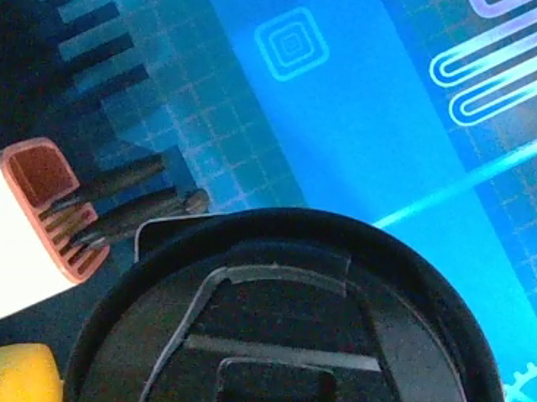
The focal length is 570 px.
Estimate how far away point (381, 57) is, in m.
0.69
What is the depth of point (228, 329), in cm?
10.0
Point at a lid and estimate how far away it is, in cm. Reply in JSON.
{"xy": [287, 382], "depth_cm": 9.7}
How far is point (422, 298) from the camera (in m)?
0.11
